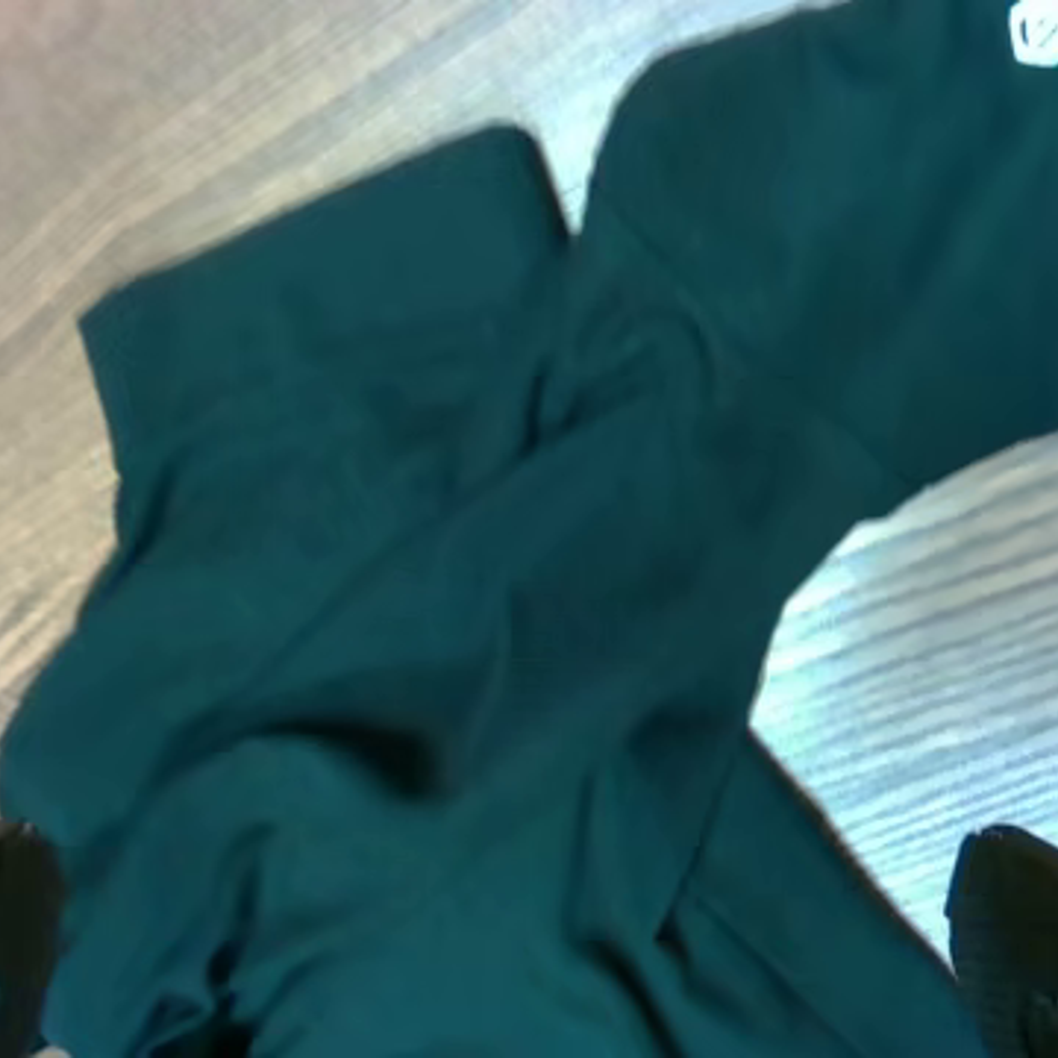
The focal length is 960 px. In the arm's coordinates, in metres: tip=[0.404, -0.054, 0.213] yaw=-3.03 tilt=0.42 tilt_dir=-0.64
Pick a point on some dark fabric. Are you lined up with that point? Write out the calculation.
Dark fabric: pixel (506, 445)
Going straight down, the gripper lands at: (723, 540)
Error right in the picture ≈ -0.073 m
Error up in the picture ≈ 0.028 m
Picture right, in the arm's axes = (cos(yaw), sin(yaw)) = (cos(-3.03), sin(-3.03)) = (-0.994, -0.111)
Picture up, in the arm's axes = (-sin(yaw), cos(yaw)) = (0.111, -0.994)
Move = error right × picture right + error up × picture up = -0.073 × (-0.994, -0.111) + 0.028 × (0.111, -0.994) = (0.076, -0.020) m
Target = tip + move = (0.404, -0.054) + (0.076, -0.020) = (0.480, -0.074) m
Length of the move = √(0.076² + (-0.020)²) = 0.079 m
Lined up (within 0.02 m)? 0.079 ≥ 0.02, so no
